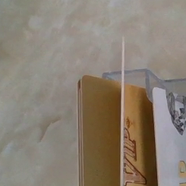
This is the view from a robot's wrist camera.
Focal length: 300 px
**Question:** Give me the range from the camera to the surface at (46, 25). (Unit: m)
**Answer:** 0.294 meters.

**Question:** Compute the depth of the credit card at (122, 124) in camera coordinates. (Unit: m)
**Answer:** 0.133 meters.

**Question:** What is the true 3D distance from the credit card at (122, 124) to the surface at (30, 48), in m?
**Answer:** 0.183 meters.

